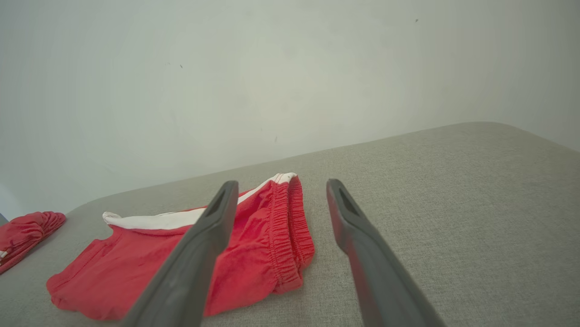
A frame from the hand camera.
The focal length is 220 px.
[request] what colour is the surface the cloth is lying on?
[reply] grey
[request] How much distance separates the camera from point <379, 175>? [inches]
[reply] Around 12.8 inches.
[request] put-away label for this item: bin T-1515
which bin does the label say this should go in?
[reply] bin T-1515
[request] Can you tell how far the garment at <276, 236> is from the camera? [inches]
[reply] Around 7.7 inches.
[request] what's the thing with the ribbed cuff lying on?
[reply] on the grey surface
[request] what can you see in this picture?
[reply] a red and white piece of clothing, another bit of red fabric at the left edge, a grey surface, a pale wall and two gripper fingers.
